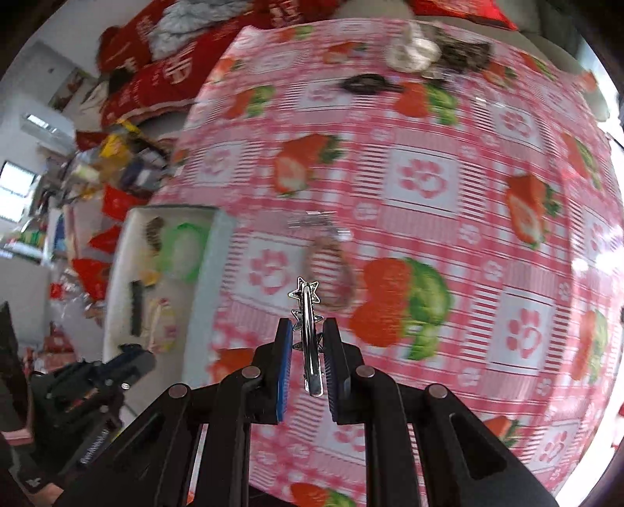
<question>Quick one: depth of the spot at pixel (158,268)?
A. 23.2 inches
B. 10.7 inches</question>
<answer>B</answer>
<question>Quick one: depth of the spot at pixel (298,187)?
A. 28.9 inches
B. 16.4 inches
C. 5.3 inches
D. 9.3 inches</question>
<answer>D</answer>
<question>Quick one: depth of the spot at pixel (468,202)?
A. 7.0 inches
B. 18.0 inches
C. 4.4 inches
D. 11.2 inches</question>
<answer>A</answer>
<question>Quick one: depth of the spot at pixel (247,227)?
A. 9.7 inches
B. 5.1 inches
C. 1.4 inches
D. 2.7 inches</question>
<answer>A</answer>
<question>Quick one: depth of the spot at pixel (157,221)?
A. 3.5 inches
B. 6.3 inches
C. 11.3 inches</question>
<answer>C</answer>
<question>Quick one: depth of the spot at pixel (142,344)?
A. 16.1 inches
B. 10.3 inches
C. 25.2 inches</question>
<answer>B</answer>
